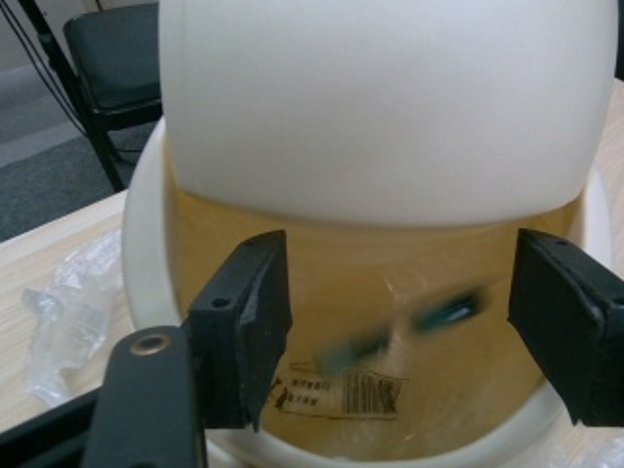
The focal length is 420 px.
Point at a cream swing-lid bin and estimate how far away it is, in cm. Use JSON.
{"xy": [379, 127], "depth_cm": 7.5}
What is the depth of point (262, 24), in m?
0.072
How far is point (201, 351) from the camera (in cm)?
6.8
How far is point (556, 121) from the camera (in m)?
0.079
